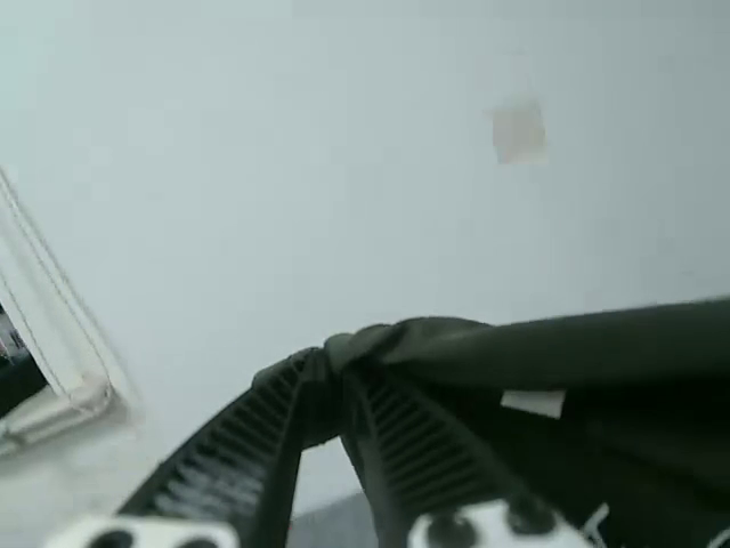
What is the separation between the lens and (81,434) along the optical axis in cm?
62.2

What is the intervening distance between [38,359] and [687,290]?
0.792 metres

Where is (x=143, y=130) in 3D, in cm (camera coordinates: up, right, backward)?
(15.8, -24.2, -56.9)

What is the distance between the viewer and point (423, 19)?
1.891 ft

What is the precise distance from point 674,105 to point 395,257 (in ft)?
1.241

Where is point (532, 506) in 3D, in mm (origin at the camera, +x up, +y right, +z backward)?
(-34, 25, -77)

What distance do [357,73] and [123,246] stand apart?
32.9cm

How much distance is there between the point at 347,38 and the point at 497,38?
0.561 ft

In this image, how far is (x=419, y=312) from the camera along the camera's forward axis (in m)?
0.626

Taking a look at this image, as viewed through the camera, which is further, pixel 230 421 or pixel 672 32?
pixel 672 32

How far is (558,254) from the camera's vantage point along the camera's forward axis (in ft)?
2.074

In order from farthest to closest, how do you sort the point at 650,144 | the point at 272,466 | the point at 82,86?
1. the point at 650,144
2. the point at 82,86
3. the point at 272,466

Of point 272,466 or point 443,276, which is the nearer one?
point 272,466

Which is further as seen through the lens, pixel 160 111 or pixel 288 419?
pixel 160 111

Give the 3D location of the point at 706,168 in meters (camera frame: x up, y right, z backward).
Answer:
(0.129, 0.418, -0.628)

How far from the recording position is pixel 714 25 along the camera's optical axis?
60.2 cm

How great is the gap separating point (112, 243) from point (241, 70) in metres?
0.242

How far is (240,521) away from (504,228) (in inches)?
22.97

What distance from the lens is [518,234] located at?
62.5 cm

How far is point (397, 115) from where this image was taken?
1.940 ft

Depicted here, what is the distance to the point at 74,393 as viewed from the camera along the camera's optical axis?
23.81 inches

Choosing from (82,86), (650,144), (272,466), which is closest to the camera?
(272,466)

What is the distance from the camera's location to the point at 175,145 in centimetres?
57.5
